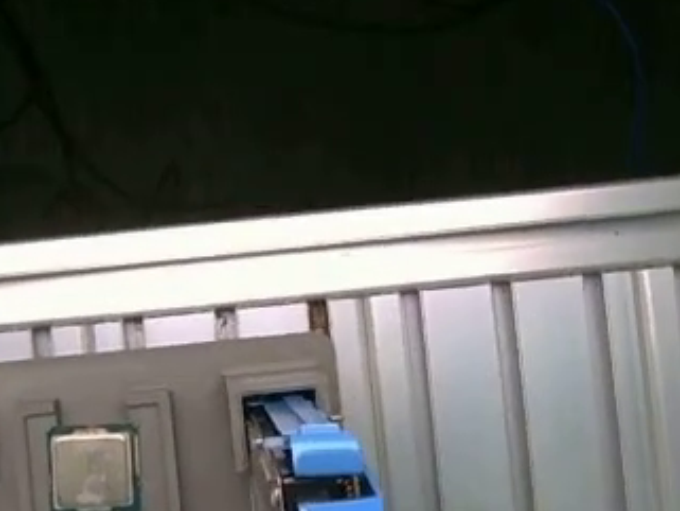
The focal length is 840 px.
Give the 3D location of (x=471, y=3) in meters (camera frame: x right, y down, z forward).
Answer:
(0.185, -0.363, 1.250)

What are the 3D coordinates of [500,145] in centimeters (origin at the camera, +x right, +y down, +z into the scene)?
(22.6, -15.7, 124.8)

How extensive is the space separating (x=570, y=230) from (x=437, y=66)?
89.7 cm

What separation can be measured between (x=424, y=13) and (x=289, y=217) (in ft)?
3.104

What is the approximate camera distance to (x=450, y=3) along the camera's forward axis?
4.085ft

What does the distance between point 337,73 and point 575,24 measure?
0.351m

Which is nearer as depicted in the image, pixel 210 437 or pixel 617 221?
pixel 210 437

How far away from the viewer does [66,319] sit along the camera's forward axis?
0.348 m

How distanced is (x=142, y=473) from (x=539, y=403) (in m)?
0.172

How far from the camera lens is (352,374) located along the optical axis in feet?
1.194

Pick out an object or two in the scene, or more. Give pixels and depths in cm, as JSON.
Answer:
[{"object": "ribbed aluminium desk", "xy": [594, 386], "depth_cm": 37.9}]

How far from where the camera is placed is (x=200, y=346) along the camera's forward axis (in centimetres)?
35.0

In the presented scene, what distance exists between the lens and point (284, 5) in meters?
1.209

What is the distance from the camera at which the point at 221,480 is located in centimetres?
34.5

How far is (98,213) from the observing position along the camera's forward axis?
115.5 centimetres

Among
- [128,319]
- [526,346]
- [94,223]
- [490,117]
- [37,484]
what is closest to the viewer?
[37,484]

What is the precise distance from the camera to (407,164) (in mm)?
1226

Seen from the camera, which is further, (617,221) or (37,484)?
(617,221)
